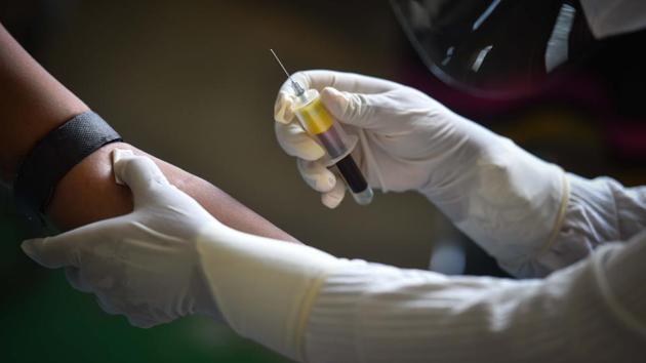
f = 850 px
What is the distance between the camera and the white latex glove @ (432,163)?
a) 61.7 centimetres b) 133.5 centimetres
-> a
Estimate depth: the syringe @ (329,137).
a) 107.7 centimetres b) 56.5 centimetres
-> b
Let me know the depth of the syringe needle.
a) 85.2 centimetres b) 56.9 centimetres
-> b
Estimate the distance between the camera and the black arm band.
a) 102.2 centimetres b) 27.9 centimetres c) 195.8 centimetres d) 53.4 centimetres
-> d
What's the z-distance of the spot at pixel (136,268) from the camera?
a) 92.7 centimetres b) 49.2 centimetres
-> b
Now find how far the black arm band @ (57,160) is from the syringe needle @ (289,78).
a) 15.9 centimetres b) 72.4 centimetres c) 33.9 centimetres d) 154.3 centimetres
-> a
